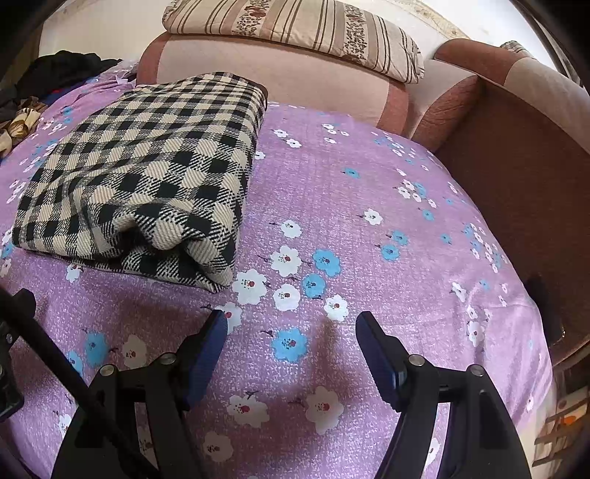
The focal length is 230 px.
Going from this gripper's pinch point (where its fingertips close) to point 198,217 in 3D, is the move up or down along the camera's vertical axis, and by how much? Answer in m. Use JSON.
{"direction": "up", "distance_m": 0.053}

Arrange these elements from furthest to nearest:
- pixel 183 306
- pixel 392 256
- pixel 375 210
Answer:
pixel 375 210 → pixel 392 256 → pixel 183 306

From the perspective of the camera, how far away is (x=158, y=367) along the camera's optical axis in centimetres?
6.3

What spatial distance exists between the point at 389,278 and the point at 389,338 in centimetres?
10.1

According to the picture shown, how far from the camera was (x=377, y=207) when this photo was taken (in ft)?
0.801

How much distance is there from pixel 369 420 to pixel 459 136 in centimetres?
78.5

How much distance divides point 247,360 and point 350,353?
0.063m

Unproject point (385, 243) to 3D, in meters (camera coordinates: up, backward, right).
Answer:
(0.009, -0.207, 0.092)

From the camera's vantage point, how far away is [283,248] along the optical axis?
0.172 metres

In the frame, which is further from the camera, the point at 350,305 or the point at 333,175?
the point at 333,175

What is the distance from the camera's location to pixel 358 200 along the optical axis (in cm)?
24.3

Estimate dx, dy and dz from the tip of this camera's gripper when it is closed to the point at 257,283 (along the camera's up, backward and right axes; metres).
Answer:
(0.016, -0.018, -0.024)

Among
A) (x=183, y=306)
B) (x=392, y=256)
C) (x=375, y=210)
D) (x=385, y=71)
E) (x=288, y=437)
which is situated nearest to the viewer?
(x=288, y=437)

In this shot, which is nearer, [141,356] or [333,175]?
[141,356]

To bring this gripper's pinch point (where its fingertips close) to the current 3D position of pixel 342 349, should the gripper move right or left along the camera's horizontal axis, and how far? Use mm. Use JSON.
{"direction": "right", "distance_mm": 30}

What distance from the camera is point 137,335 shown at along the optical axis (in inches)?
3.92

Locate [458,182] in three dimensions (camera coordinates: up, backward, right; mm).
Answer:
(204, -499, 483)

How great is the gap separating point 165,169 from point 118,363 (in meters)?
0.118

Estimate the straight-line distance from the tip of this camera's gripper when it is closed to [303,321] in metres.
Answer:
0.013

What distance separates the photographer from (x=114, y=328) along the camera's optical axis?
3.77 inches

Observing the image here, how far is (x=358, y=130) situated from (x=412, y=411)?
498 millimetres

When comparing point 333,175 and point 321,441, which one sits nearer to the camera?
point 321,441

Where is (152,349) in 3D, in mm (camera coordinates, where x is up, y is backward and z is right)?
(-53, -98, -75)

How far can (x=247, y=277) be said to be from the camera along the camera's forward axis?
0.148 m

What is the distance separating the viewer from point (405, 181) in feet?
1.043

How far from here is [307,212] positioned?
205mm

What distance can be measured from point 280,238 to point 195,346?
11.4 centimetres
